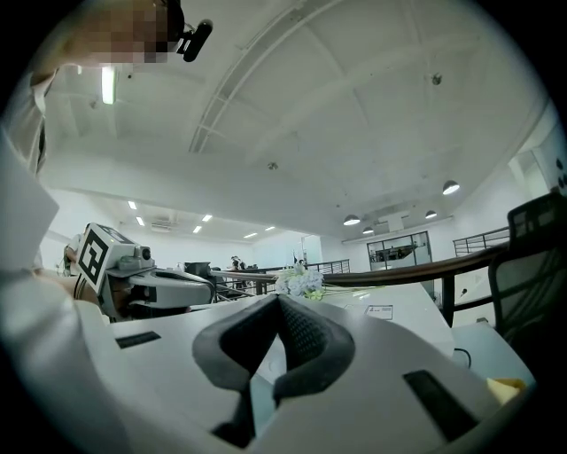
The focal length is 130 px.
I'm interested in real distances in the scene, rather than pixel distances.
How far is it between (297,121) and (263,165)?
132.0cm

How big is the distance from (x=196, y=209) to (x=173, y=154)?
1230 mm

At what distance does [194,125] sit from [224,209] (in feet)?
5.824

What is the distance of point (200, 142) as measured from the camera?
2.049 meters

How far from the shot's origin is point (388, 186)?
144.87 inches

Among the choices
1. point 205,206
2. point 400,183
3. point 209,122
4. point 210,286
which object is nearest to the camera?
point 210,286

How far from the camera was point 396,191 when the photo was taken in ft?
12.738

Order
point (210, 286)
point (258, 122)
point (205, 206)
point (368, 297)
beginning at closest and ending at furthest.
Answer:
1. point (210, 286)
2. point (368, 297)
3. point (258, 122)
4. point (205, 206)

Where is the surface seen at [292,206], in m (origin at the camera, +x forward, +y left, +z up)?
(3.948, -0.291, 0.626)

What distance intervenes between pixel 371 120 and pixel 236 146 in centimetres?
281.7

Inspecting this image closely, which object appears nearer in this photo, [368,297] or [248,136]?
[368,297]

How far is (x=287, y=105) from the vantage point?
1.843 meters

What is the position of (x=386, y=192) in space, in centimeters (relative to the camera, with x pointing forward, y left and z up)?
(396.0, -367.1, 121.4)

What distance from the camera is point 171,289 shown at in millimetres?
114

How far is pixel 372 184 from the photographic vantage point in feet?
12.095

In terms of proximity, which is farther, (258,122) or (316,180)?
(316,180)

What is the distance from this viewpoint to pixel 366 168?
3.138 metres

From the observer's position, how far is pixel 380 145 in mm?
2449

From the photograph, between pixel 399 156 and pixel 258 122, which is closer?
pixel 258 122

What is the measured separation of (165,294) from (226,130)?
2953mm

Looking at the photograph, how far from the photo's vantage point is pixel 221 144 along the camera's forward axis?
2.315 m

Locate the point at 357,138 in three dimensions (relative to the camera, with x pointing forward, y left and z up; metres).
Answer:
(2.385, -1.627, 1.933)

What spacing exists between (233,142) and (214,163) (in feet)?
2.044
